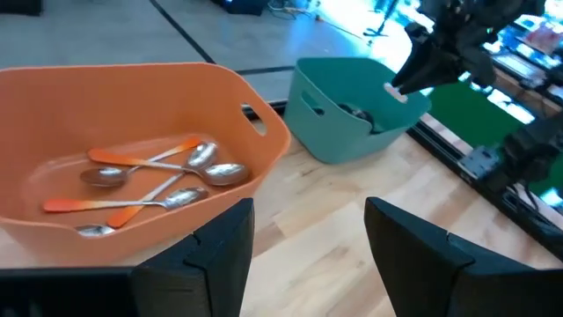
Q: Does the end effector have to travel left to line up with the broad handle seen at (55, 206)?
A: Yes.
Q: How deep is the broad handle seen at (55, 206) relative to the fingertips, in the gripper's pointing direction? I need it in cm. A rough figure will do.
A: 17 cm along the approach axis.
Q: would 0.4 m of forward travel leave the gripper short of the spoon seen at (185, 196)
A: No.
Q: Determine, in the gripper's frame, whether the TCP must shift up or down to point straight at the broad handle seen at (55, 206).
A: Go down.
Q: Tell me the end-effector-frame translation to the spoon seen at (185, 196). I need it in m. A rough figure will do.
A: It's 0.13 m to the left, 0.11 m down and 0.22 m forward.
